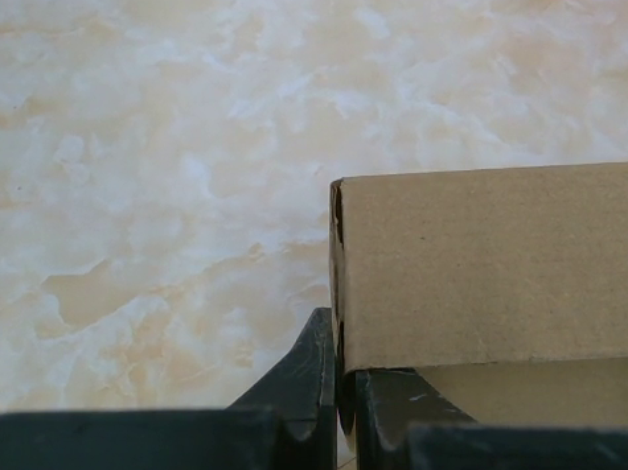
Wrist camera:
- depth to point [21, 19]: 30.4 centimetres
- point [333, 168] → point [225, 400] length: 12.4 centimetres
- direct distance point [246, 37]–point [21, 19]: 12.7 centimetres
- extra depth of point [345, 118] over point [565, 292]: 17.7 centimetres
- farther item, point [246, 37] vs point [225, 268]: point [246, 37]
